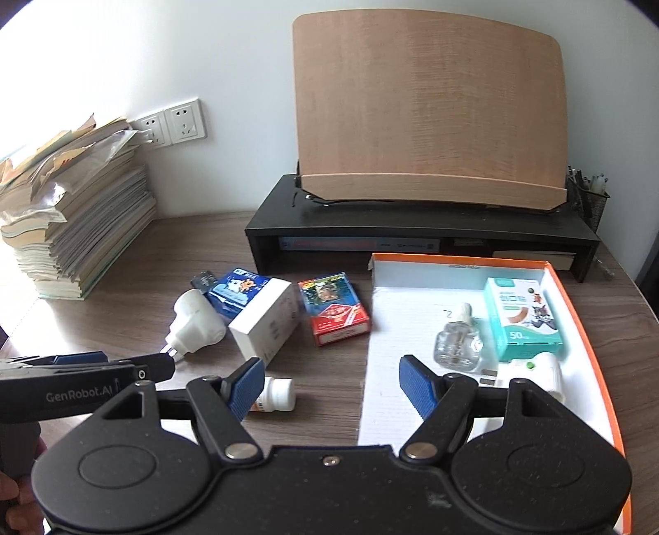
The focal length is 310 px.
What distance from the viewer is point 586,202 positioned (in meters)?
0.392

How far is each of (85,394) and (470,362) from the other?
0.293m

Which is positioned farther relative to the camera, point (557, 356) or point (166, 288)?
point (166, 288)

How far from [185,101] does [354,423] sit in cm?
60.1

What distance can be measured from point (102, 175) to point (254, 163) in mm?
313

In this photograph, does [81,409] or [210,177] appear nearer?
[81,409]

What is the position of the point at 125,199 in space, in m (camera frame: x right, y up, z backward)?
(-0.426, 0.184, -0.511)

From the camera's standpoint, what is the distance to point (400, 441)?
0.756ft

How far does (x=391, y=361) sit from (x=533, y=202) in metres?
0.294

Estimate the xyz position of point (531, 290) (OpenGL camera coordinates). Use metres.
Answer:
(0.232, -0.003, -0.300)

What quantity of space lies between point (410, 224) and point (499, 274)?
127 mm

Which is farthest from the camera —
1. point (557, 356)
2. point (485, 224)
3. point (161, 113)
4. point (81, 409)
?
point (161, 113)

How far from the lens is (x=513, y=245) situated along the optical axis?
1.183ft

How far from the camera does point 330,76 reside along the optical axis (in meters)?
0.329

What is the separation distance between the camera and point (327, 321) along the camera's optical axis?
1.058 feet

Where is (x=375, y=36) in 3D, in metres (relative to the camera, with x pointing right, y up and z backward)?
(0.057, 0.325, -0.293)

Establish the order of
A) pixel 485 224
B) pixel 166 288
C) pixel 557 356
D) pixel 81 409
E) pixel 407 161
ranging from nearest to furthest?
pixel 81 409 < pixel 557 356 < pixel 485 224 < pixel 407 161 < pixel 166 288

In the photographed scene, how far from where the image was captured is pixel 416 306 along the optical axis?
34.7 centimetres

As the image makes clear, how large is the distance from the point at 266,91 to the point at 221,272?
32.0 cm

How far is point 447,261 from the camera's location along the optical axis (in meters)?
0.341

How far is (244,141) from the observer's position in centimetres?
50.8

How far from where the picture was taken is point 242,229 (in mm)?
531

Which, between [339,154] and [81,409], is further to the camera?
[339,154]
